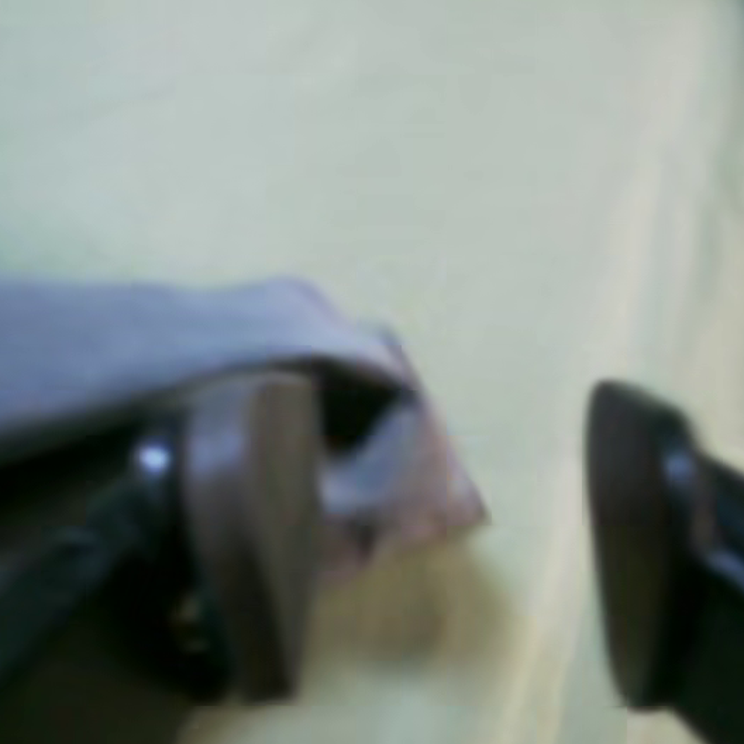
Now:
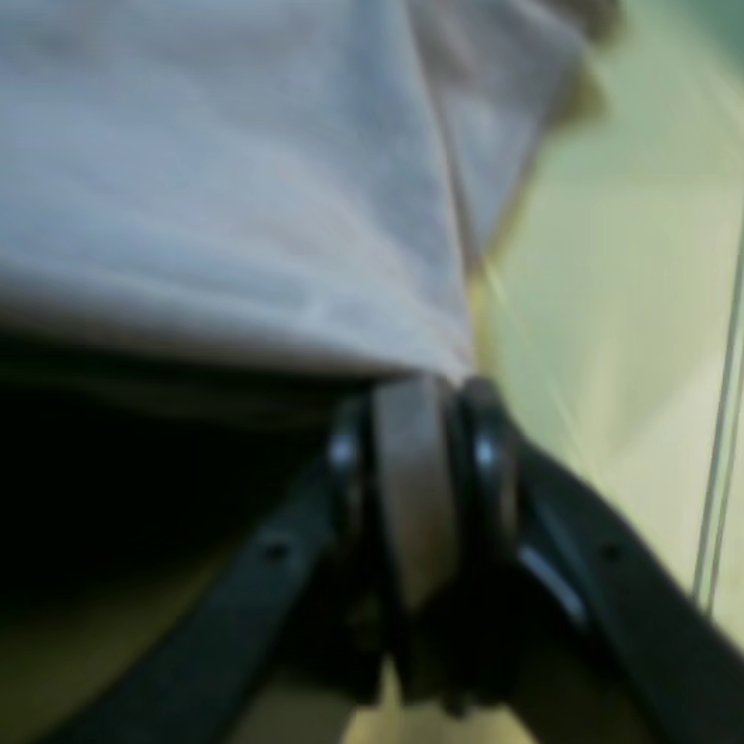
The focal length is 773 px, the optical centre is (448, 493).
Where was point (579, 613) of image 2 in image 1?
on the gripper
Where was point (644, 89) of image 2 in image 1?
out of view
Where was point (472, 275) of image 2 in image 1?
hidden
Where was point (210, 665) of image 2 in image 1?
on the gripper
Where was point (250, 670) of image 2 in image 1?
on the gripper
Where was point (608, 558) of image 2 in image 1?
on the gripper
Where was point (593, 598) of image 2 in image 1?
on the gripper
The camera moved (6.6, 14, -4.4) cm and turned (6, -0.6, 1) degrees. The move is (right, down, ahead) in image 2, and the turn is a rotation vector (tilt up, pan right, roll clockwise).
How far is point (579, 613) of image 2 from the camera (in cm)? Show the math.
Same point in image 1: it moves with the camera, so can't triangulate
Depth ≈ 7.8 cm
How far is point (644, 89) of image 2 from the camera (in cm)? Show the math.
Same point in image 1: out of view, so can't triangulate
Depth ≈ 35.4 cm
